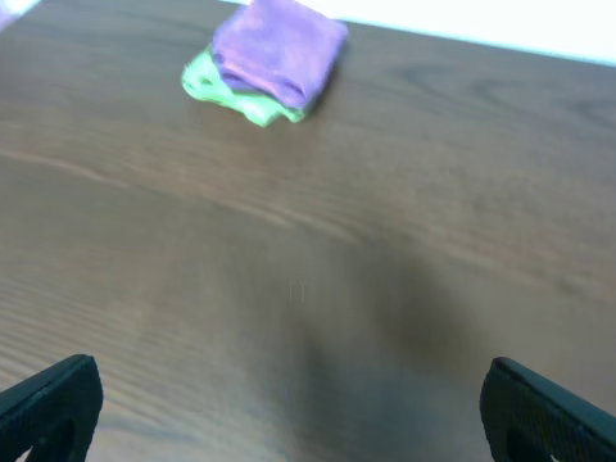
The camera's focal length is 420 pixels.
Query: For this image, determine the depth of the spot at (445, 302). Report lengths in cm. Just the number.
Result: 33.2
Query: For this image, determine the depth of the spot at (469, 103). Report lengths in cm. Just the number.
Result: 47.4
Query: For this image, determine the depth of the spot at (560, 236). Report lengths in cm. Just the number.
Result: 37.5
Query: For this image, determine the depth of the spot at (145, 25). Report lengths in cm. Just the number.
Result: 53.5
